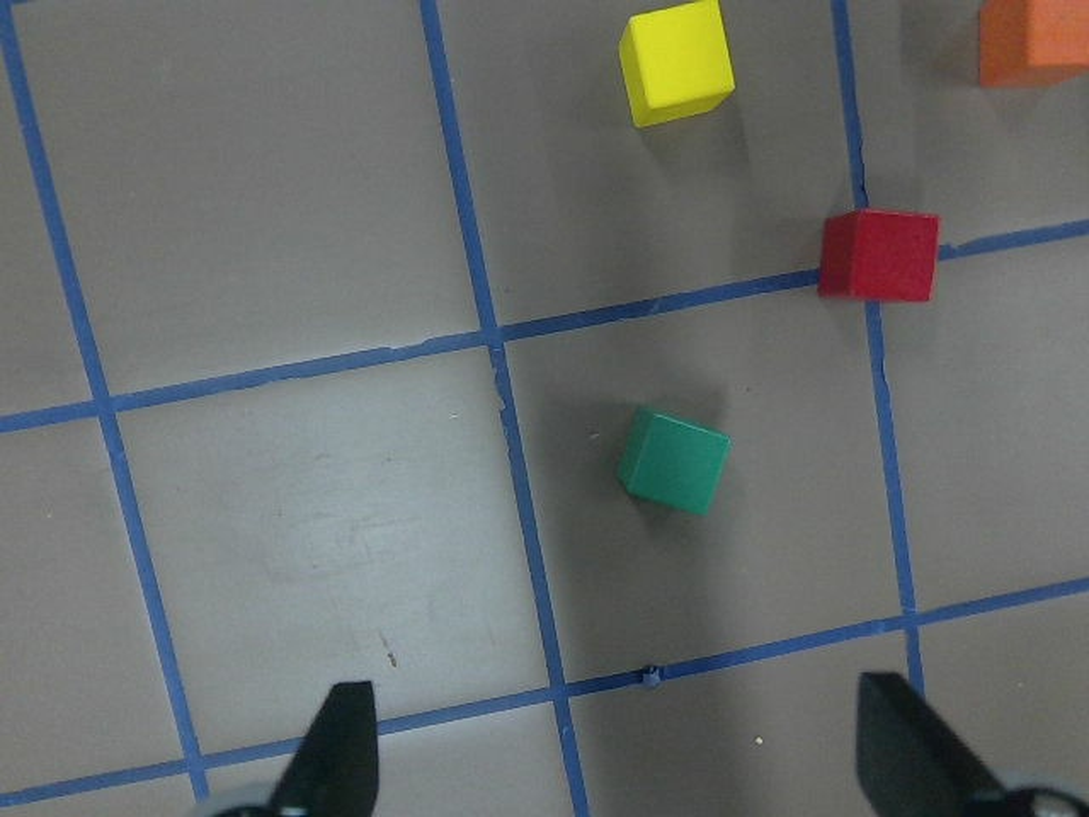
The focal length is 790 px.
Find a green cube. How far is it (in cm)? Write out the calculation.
Pixel: (674, 458)
Opposite edges: (659, 502), (685, 421)
Span in pixels = sqrt((685 - 659)**2 + (502 - 421)**2) = 85 px
Real span ~ 4.9 cm
Distance = focal length * real span / span in pixels = 790 * 4.9 / 85 = 45.5 cm
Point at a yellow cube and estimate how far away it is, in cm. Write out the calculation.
Pixel: (674, 55)
Opposite edges: (623, 74), (727, 51)
Span in pixels = sqrt((727 - 623)**2 + (74 - 51)**2) = 107 px
Real span ~ 5.9 cm
Distance = focal length * real span / span in pixels = 790 * 5.9 / 107 = 43.6 cm
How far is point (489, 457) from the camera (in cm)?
49.7
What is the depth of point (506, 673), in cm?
51.6
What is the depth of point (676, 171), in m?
0.482
